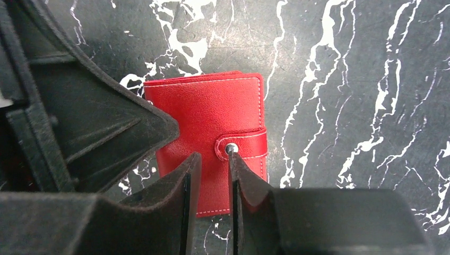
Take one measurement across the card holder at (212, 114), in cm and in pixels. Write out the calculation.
Actual span ≈ 10.7 cm
Edge pixels: (202, 75), (218, 214)
Span in pixels = √((218 − 202)² + (214 − 75)²) = 140 px
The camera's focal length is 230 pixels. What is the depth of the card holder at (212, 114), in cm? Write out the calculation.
Distance from the camera = focal length × actual span / span in pixels = 230 × 10.7 / 140 = 17.6 cm
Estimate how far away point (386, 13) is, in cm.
17.1
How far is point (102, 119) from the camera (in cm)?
11.3
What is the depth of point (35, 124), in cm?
7.9
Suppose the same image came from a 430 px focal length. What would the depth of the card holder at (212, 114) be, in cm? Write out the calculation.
Distance from the camera = focal length × actual span / span in pixels = 430 × 10.7 / 140 = 32.9 cm
